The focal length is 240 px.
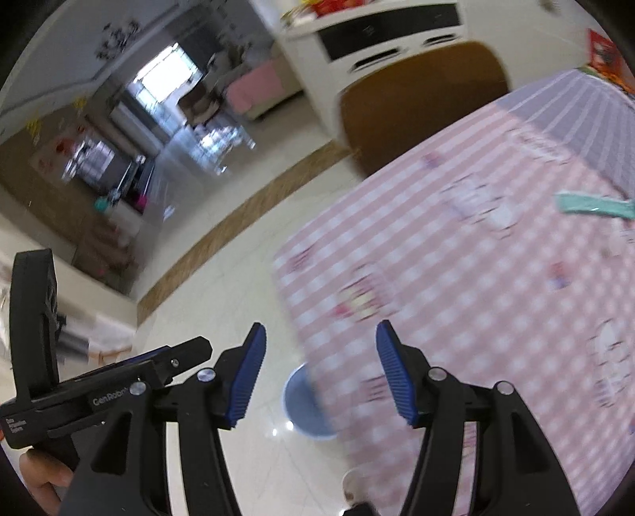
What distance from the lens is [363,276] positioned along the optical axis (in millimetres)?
221

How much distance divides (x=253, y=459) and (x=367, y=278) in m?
1.05

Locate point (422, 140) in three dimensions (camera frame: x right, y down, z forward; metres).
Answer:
(0.148, -0.181, 0.299)

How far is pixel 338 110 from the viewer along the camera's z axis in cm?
27.4

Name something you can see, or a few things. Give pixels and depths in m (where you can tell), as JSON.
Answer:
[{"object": "teal wrapper", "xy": [594, 206]}, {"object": "bin", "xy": [305, 413], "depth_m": 0.670}, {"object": "pink checked tablecloth", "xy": [456, 258], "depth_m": 0.193}]

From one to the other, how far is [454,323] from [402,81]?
33.5 centimetres

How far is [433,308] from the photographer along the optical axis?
0.601ft

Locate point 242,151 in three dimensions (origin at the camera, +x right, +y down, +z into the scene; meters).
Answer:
(-0.739, -1.087, 2.086)

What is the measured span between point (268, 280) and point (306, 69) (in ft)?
3.58

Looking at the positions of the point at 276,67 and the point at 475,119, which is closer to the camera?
the point at 475,119

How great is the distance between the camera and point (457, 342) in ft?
0.53

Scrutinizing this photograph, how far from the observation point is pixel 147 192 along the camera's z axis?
3014mm

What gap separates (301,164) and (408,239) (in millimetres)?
1505

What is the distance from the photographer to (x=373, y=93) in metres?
0.27

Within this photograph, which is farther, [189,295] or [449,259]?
[189,295]

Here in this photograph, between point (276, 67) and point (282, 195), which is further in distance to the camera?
point (276, 67)

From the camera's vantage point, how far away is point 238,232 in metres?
1.48

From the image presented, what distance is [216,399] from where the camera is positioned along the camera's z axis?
0.218 feet
